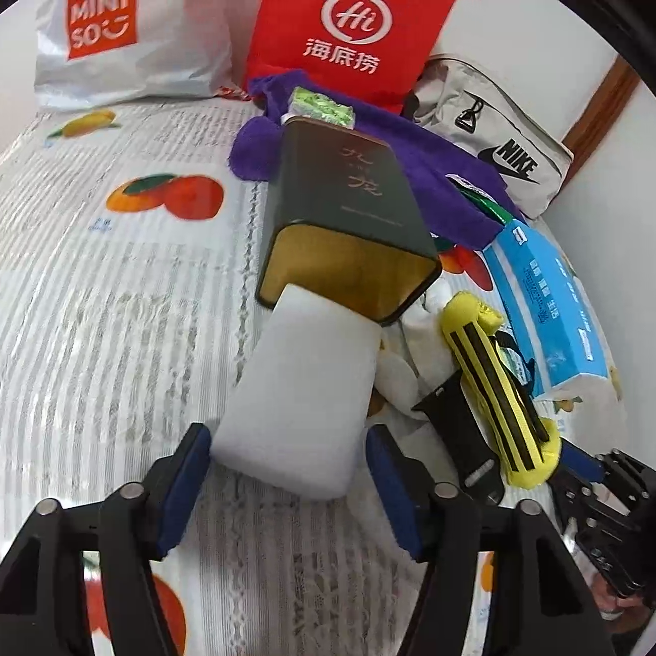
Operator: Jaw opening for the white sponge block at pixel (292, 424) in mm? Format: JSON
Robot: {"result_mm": 48}
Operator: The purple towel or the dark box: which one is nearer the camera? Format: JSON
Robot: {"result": "dark box"}
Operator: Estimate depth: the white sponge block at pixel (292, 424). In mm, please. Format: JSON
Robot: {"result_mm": 105}
